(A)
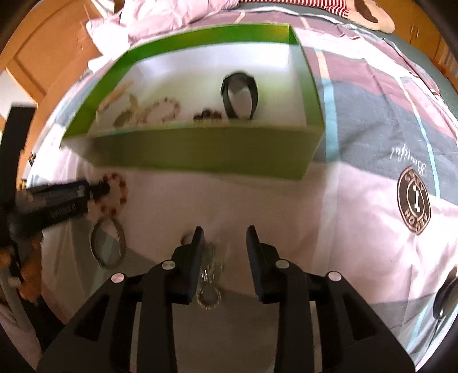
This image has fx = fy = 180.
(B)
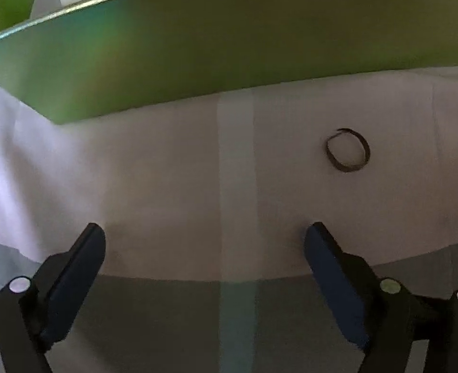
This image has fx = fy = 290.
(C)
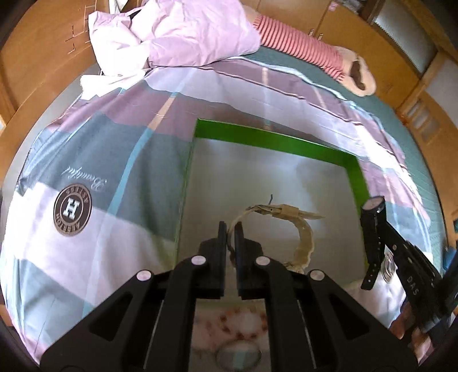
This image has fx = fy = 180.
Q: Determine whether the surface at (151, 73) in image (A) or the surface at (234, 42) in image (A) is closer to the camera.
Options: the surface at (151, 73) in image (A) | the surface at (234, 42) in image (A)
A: the surface at (234, 42) in image (A)
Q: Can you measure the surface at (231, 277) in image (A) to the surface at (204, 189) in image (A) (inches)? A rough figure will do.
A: 3 inches.
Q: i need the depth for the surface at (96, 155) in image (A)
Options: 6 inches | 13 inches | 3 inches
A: 6 inches
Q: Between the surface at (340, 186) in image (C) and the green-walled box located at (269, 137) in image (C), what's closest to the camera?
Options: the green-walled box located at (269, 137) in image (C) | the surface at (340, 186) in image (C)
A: the green-walled box located at (269, 137) in image (C)
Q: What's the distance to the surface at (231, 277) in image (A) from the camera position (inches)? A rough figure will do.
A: 5 inches.
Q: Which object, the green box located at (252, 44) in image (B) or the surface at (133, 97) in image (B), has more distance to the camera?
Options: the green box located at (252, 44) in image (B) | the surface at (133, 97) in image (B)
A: the surface at (133, 97) in image (B)
